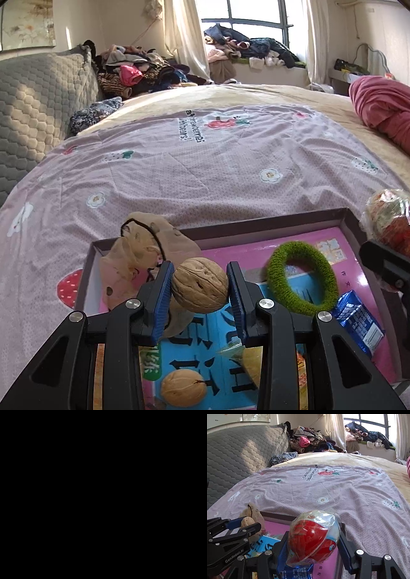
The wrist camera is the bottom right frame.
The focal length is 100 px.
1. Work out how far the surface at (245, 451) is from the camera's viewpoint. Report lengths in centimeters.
The surface at (245, 451) sits about 72.9 centimeters away.
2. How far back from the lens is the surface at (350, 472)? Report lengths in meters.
The camera is 0.496 meters from the surface at (350, 472).
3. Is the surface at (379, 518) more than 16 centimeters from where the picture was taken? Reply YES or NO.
YES
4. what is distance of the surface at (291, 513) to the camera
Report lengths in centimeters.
Somewhere near 27.1 centimeters.
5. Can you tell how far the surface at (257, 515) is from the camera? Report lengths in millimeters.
Around 211 millimeters.
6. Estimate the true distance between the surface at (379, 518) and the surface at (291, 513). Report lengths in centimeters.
~24.4 centimeters
